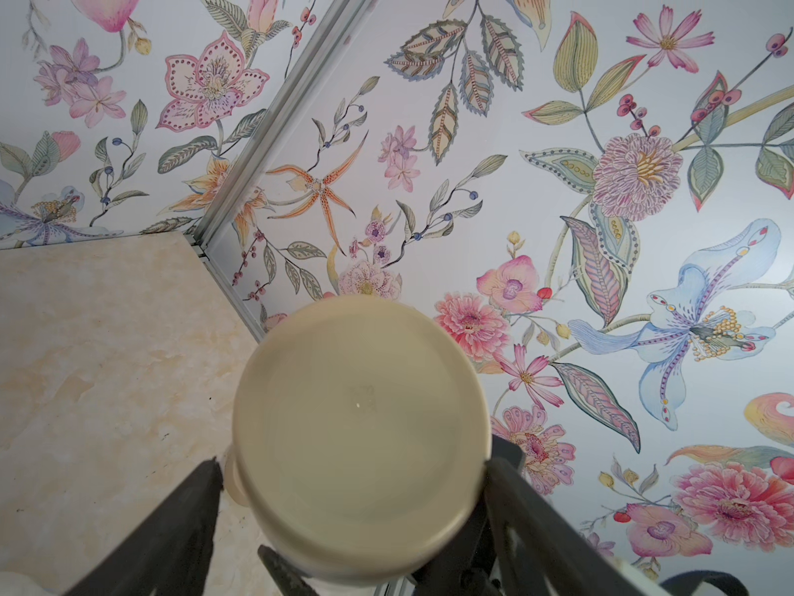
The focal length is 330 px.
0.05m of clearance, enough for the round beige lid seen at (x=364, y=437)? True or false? false
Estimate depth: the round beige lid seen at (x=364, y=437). 3.7in
